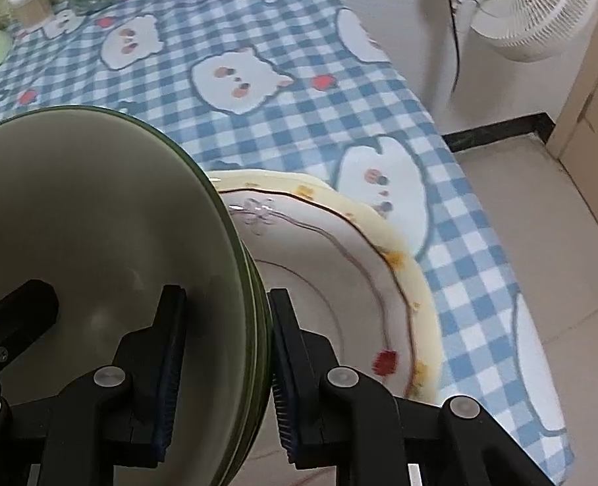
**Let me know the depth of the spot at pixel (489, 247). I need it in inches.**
10.3

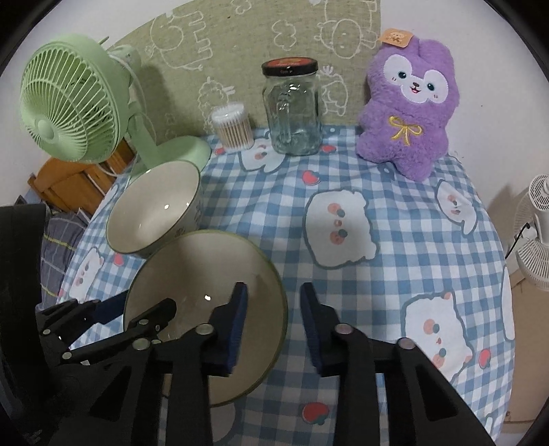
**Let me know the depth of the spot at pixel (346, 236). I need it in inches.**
8.4

